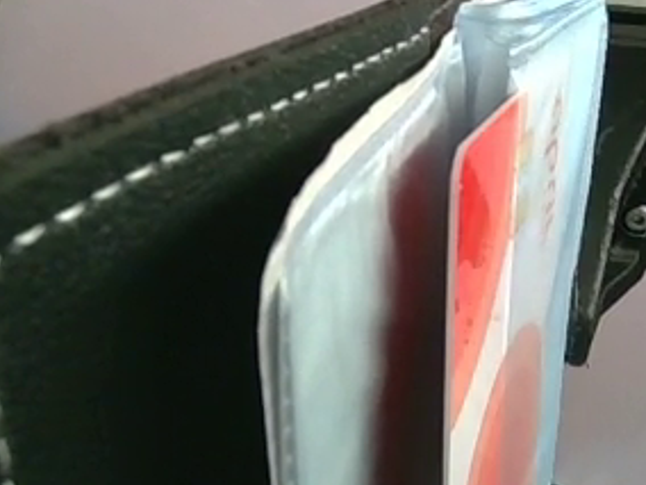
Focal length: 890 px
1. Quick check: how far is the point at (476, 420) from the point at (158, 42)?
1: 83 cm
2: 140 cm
1
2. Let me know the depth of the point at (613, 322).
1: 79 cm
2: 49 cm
1
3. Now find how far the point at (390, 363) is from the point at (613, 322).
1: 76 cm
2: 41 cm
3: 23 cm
1
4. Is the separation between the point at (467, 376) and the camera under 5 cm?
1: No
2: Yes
1
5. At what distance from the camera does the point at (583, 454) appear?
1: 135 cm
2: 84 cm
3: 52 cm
2
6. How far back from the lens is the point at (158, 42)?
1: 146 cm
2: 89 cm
2
